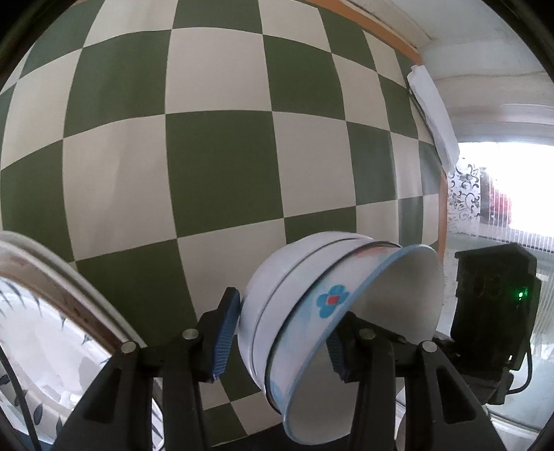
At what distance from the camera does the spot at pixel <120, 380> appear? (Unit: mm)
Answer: 44mm
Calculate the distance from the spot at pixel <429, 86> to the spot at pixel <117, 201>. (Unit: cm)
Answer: 39.7cm
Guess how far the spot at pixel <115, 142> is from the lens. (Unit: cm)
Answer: 9.5cm
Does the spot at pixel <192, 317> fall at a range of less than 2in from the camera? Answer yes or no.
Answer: No
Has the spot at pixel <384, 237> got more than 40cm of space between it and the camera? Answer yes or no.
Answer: No
